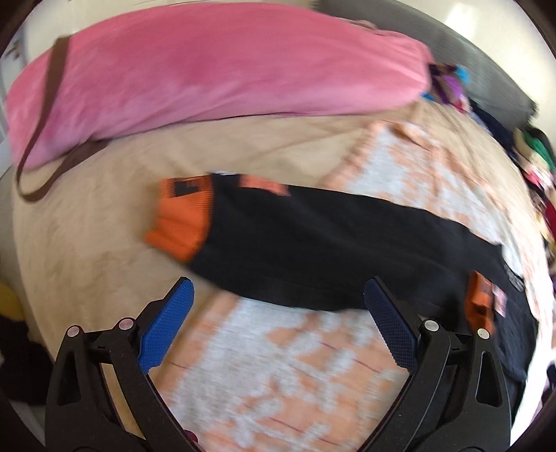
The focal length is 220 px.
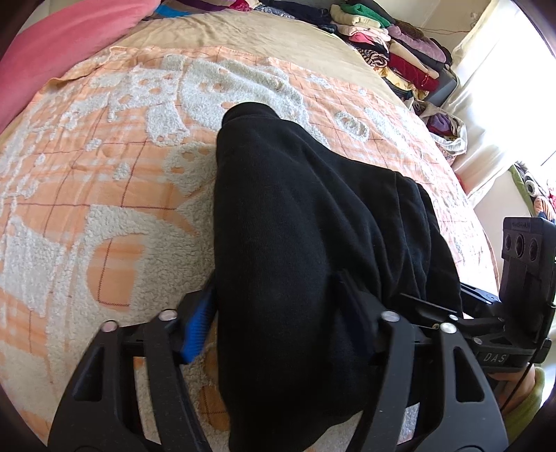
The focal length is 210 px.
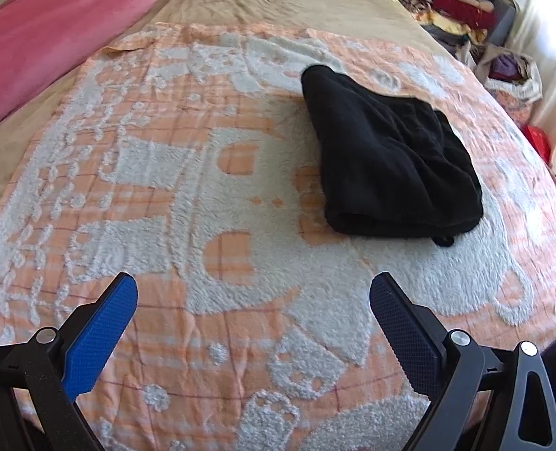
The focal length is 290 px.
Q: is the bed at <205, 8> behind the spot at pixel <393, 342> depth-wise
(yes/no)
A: Yes
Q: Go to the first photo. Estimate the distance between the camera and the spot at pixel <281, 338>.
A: It's 150 millimetres away.
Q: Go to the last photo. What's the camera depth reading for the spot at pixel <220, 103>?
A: Depth: 374 millimetres.
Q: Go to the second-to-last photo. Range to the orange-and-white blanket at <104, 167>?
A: About 145 millimetres.
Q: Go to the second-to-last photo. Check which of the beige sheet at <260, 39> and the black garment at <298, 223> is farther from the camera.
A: the beige sheet
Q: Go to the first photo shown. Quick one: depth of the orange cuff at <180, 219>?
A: Looks like 172 millimetres.
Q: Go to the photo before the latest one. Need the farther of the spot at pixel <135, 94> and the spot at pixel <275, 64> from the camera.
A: The spot at pixel <275, 64>, by depth.
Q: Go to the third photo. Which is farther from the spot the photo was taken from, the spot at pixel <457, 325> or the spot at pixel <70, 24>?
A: It's the spot at pixel <70, 24>.
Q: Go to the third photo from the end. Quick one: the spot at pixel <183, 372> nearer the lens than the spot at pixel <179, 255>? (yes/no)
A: Yes
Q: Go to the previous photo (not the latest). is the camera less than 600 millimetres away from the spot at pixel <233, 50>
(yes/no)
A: Yes
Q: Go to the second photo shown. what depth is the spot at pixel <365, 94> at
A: Roughly 430 millimetres from the viewpoint.
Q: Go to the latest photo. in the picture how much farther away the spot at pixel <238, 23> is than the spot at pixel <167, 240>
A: The spot at pixel <238, 23> is 305 millimetres farther back.
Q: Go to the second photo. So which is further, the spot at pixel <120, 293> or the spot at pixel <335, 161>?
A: Probably the spot at pixel <335, 161>.
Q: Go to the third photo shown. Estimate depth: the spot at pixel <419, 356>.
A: About 73 millimetres.
